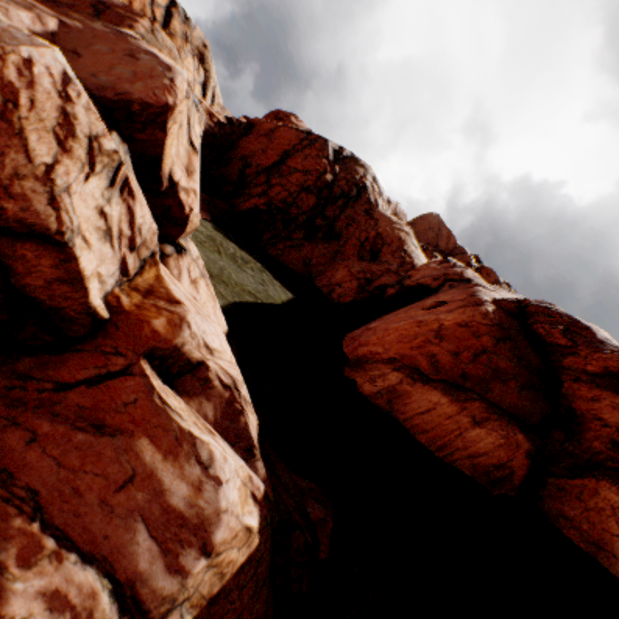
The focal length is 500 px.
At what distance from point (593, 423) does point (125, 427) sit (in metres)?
17.2

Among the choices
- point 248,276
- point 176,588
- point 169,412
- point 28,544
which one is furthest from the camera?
point 248,276

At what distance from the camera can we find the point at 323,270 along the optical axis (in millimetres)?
33827

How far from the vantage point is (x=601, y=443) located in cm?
1877

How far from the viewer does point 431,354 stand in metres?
20.3

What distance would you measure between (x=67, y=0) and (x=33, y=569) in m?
15.8

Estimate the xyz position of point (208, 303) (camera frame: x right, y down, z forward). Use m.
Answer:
(-3.46, -0.20, 16.61)

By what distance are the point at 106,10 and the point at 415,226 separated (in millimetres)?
59493

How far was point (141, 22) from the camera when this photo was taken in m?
15.6

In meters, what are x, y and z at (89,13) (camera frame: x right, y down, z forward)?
(-6.68, -8.95, 14.64)

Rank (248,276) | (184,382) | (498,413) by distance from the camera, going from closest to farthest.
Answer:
1. (184,382)
2. (498,413)
3. (248,276)

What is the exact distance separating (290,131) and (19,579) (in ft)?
120

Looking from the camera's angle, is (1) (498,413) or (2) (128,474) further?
(1) (498,413)

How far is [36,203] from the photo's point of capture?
885cm

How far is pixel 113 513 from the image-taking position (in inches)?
316

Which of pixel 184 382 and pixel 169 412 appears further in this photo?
pixel 184 382

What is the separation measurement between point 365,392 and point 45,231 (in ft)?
44.5

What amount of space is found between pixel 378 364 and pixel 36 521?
15.4 meters

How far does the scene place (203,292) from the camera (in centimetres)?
1646

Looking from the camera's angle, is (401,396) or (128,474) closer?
(128,474)

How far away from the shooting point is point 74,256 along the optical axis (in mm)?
9418

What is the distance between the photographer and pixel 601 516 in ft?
55.4

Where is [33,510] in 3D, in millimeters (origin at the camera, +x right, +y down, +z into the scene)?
(-4288, 3118, 7448)
